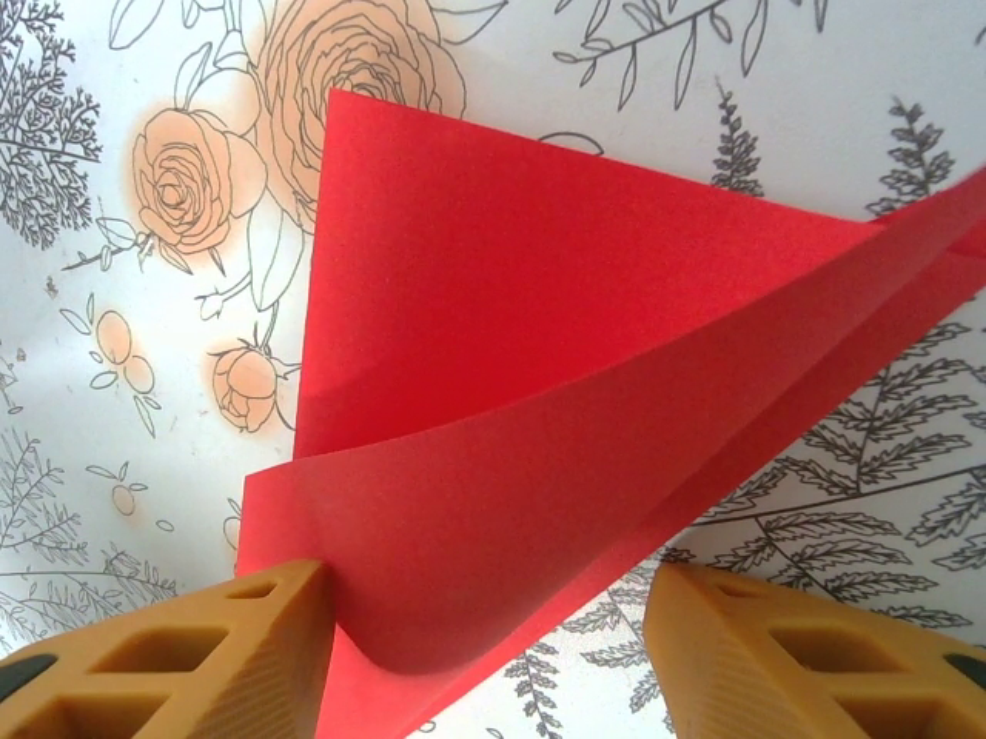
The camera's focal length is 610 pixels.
Aiming the end effector at the bright red paper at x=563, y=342 requires, in the camera image, a move up.
The camera's distance to the bright red paper comes out to 3 in.
